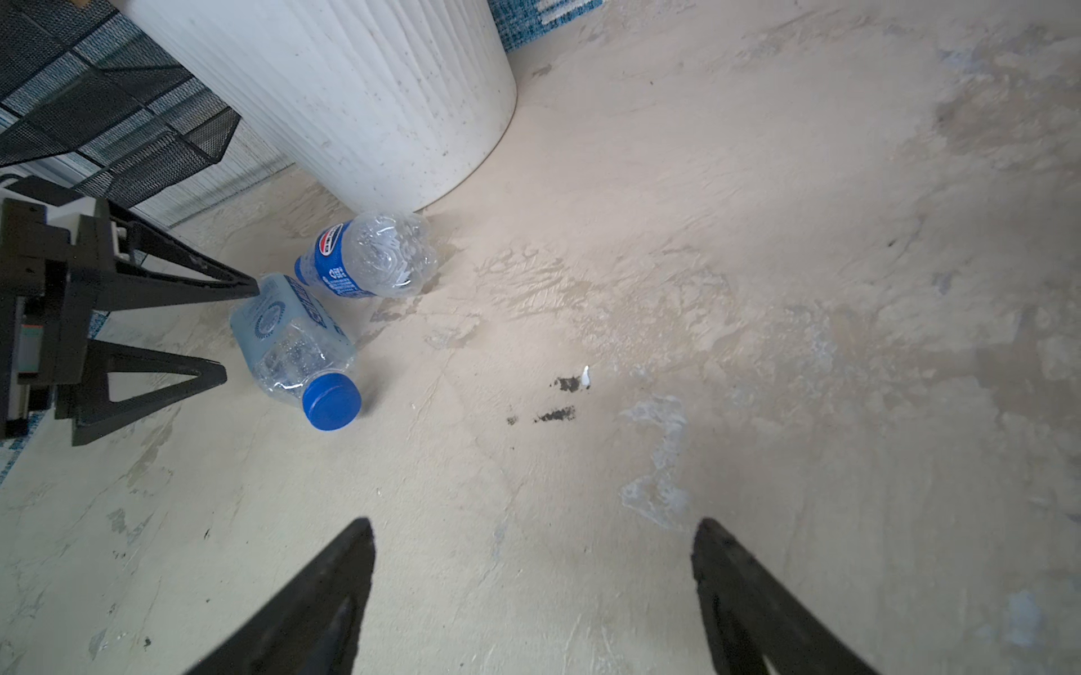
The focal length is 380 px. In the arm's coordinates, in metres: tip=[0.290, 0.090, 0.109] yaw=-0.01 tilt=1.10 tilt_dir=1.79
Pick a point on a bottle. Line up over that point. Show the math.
Bottle: pixel (369, 256)
Where the gripper would land: (618, 573)
Gap right in the image: about -0.131 m
Gap up in the image: about 0.171 m
Image right, in the arm's axes = (cos(yaw), sin(yaw)) = (cos(-0.01), sin(-0.01)) = (1.000, -0.010)
Image up, in the arm's axes = (-sin(yaw), cos(yaw)) = (0.010, 1.000)
Move = gap right * image right + gap up * image up = -0.131 * (1.000, -0.010) + 0.171 * (0.010, 1.000) = (-0.129, 0.172) m
Goal = tip + move = (0.290, 0.090) + (-0.129, 0.172) = (0.161, 0.262) m
Length of the move = sqrt((-0.129)^2 + 0.172^2) = 0.215 m
Lined up before moving (within 0.02 m)? 0.215 >= 0.02, so no
